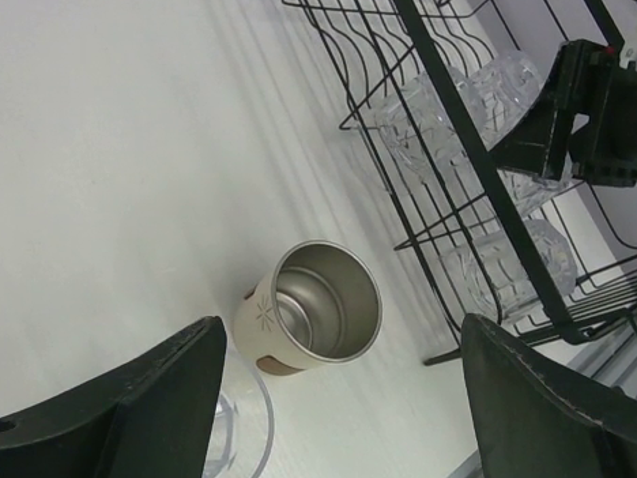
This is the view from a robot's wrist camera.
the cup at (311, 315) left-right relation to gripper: Left
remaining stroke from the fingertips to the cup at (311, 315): 13.5 centimeters
